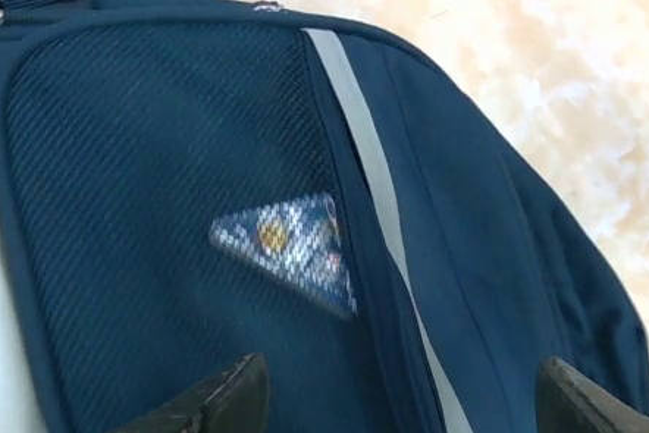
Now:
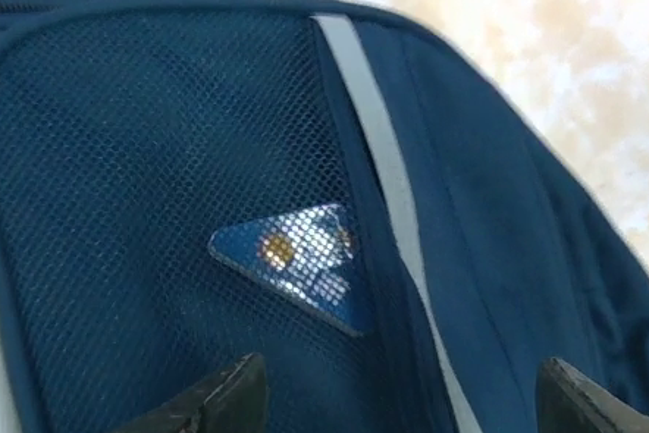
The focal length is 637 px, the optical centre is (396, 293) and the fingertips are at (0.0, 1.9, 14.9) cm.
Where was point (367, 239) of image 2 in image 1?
[355, 228]
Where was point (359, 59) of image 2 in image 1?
[345, 68]
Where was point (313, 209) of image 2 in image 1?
[305, 199]
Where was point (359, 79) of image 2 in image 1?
[345, 86]
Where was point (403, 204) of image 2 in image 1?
[386, 197]
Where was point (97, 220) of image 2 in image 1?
[108, 209]
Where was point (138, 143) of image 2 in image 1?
[146, 139]
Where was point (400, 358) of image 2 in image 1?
[385, 338]
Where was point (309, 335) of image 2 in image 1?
[301, 316]
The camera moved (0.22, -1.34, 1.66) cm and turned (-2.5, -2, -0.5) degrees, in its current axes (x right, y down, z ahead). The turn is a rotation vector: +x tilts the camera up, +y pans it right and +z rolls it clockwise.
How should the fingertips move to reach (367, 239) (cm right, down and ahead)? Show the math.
Match in image 1: (355, 228)
Lens distortion: small
Without the rotation = (355, 228) rotated by (2.5, 2, 0.5) degrees = (378, 200)
Shift in y = 200 - 239 = -39 px
Pixels from centre = 200 - 293 = -93 px
Depth = (focal length * move down - pixels from centre * move ahead) / shift = (637 * (-1.34) - (-93) * 1.66) / (-39) = (-853.58 - (-154.38)) / (-39) = -699.2 / (-39) = 17.9 cm
Right of the camera = (x - centre x) * depth / focal length = (367 - 396) * 17.9 / 637 = -0.8 cm
Down from the camera = (y - centre y) * depth / focal length = (239 - 293) * 17.9 / 637 = -1.5 cm
Offset = (right, down, depth) - fingertips = (-0.8, -1.5, 17.9) - (0.0, 1.9, 14.9) = (-0.8, -3.4, 3.0) cm
Between the fingers? no
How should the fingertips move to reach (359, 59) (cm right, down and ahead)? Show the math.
Match in image 1: (345, 68)
Lens distortion: small
Without the rotation = (345, 68) rotated by (2.5, 2, 0.5) degrees = (369, 36)
Shift in y = 36 - 59 = -23 px
Pixels from centre = 36 - 293 = -257 px
Depth = (focal length * move down - pixels from centre * move ahead) / shift = (637 * (-1.34) - (-257) * 1.66) / (-23) = (-853.58 - (-426.62)) / (-23) = -426.96 / (-23) = 18.6 cm
Right of the camera = (x - centre x) * depth / focal length = (359 - 396) * 18.6 / 637 = -1.1 cm
Down from the camera = (y - centre y) * depth / focal length = (59 - 293) * 18.6 / 637 = -6.8 cm
Offset = (right, down, depth) - fingertips = (-1.1, -6.8, 18.6) - (0.0, 1.9, 14.9) = (-1.1, -8.7, 3.7) cm
Between the fingers? no
